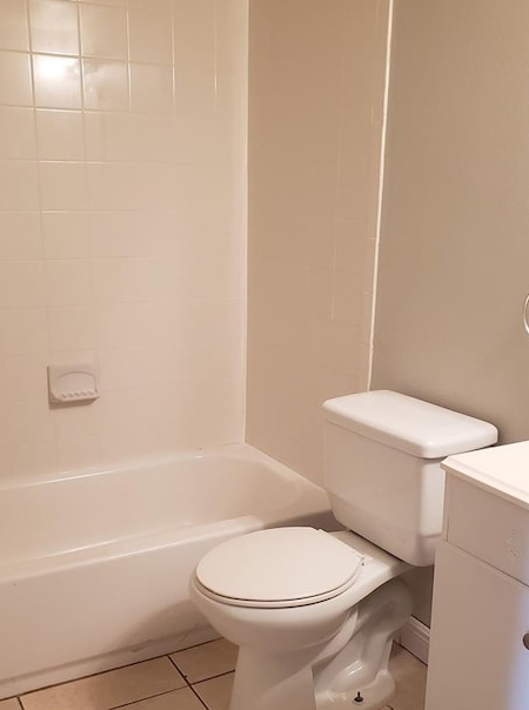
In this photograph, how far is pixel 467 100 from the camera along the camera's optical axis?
6.06 ft

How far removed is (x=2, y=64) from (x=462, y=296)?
4.87ft

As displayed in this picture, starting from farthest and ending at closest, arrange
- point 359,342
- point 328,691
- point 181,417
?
point 181,417
point 359,342
point 328,691

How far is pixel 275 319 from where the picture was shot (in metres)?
2.66

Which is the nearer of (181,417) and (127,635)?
(127,635)

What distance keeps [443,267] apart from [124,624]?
129 cm

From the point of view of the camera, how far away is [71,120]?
2391mm

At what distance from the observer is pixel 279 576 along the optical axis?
5.76 ft

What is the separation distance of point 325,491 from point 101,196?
1.20 meters

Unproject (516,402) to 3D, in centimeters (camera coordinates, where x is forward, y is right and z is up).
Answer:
(178, 59, -11)

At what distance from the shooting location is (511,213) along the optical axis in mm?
1752

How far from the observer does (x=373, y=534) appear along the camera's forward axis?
194 centimetres

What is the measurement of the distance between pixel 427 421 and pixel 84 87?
1477 mm

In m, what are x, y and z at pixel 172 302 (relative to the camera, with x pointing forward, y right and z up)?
(2.67, -0.32, 0.18)

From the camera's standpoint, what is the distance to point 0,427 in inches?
96.5

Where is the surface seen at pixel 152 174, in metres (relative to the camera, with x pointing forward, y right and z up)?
(2.56, -0.37, 0.60)

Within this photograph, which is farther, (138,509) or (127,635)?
(138,509)

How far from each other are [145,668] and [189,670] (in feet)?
0.42

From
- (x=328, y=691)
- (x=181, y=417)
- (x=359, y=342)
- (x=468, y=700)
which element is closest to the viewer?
(x=468, y=700)

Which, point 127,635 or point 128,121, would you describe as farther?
point 128,121

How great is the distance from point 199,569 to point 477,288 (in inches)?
37.7

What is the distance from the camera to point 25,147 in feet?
7.67

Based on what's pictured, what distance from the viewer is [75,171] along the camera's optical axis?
7.95ft
